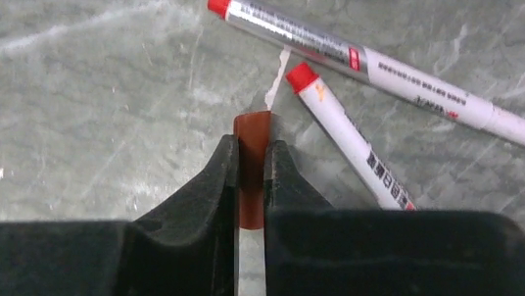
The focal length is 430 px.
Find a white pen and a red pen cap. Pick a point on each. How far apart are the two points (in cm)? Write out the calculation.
White pen: pixel (255, 17), depth: about 14.2 cm
Red pen cap: pixel (301, 75), depth: about 14.1 cm
Gap across the image: about 2.5 cm
Depth gap = 14.2 - 14.1 = 0.1 cm
Distance = sqrt(gap across the image^2 + depth gap^2) = sqrt(2.5^2 + 0.1^2) = 2.5 cm
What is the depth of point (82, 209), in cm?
16.7
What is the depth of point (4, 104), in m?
0.16
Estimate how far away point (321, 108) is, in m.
0.14
